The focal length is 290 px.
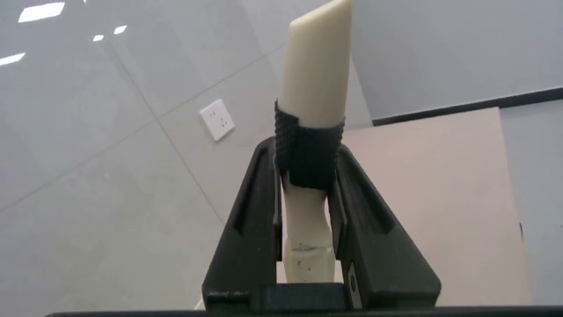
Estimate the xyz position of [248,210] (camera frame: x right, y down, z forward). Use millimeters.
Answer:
(-9, 14, 82)

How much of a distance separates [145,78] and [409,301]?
654 mm

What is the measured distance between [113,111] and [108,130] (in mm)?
39

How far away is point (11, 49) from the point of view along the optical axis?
43.0cm

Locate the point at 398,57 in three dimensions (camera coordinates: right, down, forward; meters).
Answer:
(0.748, -0.666, 1.824)

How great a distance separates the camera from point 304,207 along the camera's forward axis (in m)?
0.103

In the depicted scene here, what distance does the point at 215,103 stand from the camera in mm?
756

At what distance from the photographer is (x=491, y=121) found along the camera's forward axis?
88.8 cm

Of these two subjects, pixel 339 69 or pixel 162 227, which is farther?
pixel 162 227

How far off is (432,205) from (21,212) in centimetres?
78.7

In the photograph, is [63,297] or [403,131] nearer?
[63,297]

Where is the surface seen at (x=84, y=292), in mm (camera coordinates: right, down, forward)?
(-333, 222, 480)

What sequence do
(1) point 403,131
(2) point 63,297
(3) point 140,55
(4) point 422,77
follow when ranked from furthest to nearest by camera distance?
(4) point 422,77
(1) point 403,131
(3) point 140,55
(2) point 63,297

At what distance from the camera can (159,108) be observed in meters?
0.621

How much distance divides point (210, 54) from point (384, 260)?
0.781m

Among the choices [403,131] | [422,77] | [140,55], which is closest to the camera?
[140,55]

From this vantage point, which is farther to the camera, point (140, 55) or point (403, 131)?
point (403, 131)

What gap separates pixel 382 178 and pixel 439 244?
29.0 cm

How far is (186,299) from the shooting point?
0.636 m

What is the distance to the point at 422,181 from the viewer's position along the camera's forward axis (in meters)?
0.766

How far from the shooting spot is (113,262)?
1.707ft

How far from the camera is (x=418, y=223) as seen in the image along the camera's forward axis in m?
0.640

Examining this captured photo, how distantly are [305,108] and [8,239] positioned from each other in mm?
536
